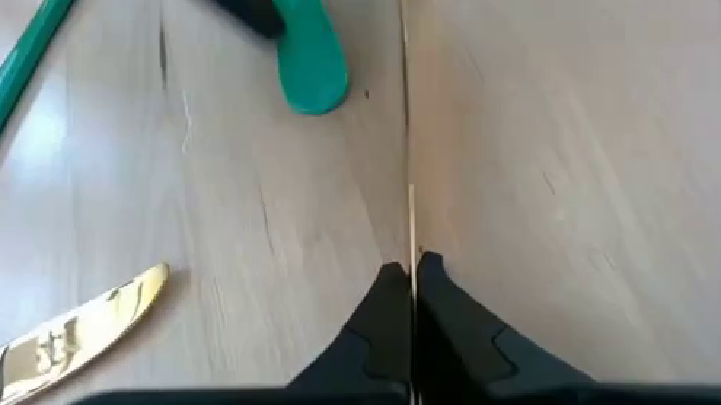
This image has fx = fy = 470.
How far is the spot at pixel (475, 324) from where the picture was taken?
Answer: 7.6 cm
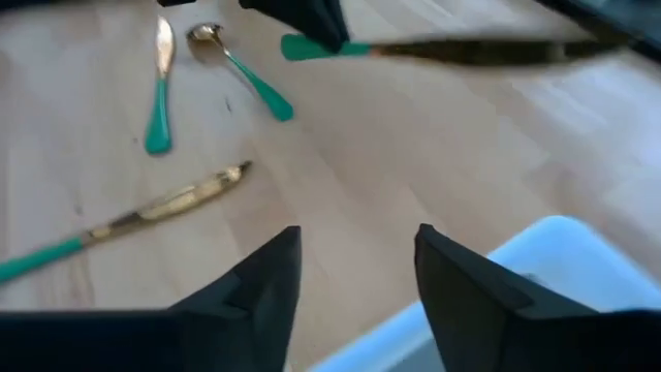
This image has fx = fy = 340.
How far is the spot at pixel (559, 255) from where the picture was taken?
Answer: 20.5 cm
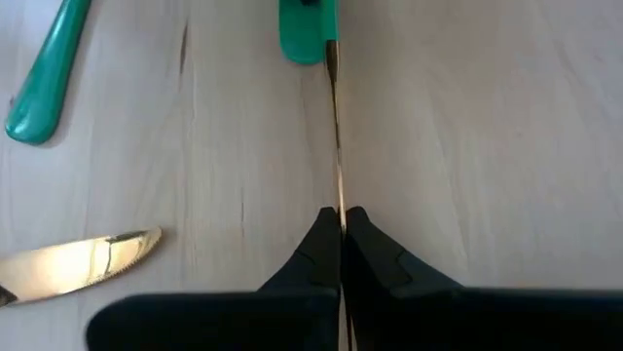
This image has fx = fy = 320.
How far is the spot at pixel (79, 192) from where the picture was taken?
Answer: 10.4 cm
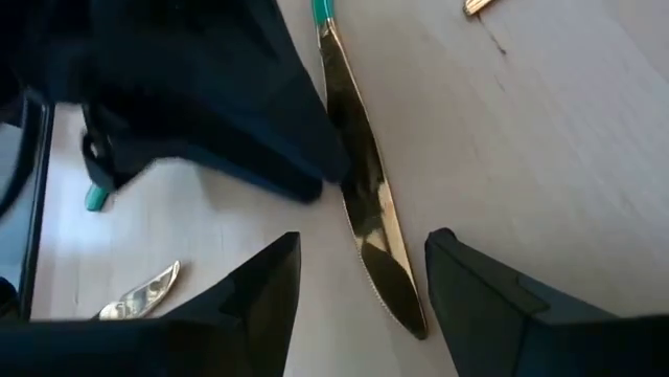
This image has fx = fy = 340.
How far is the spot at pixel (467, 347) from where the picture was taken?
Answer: 8.0 cm
